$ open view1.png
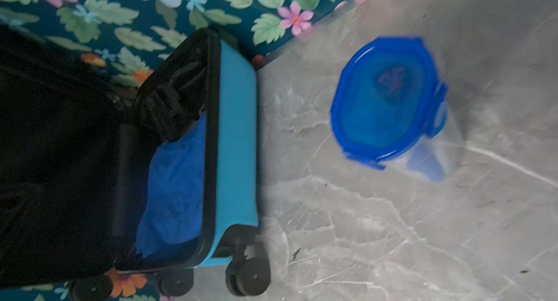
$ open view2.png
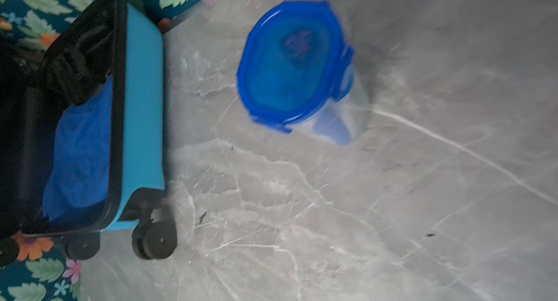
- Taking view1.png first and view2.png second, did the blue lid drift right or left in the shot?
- Left.
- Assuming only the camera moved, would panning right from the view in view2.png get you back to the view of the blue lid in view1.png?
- No.
